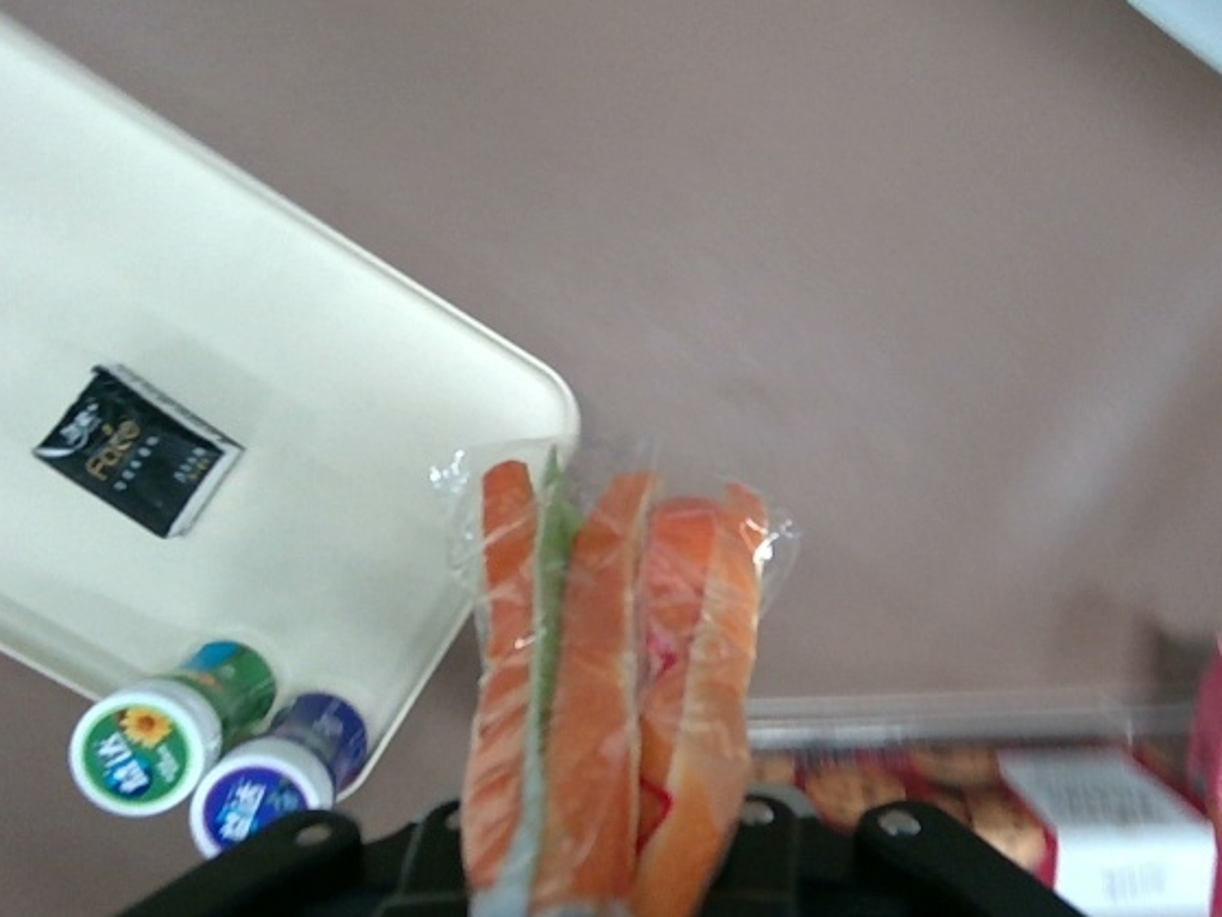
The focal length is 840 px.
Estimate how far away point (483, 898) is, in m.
0.090
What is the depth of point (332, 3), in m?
0.417
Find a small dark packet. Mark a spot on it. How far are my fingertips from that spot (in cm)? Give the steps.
Where the fingertips would meet: pixel (633, 742), depth ≈ 15.5 cm
Small dark packet: pixel (125, 442), depth ≈ 39.7 cm
Ahead = object depth − fingertip depth = 39.7 − 15.5 = 24.2 cm
Right of the fingertips ≈ -25.7 cm
Down from the fingertips ≈ -5.9 cm
Straight-line distance = √(ahead² + right² + down²) = √(24.2² + (-25.7)² + (-5.9)²) = 35.8 cm
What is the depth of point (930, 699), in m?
0.472
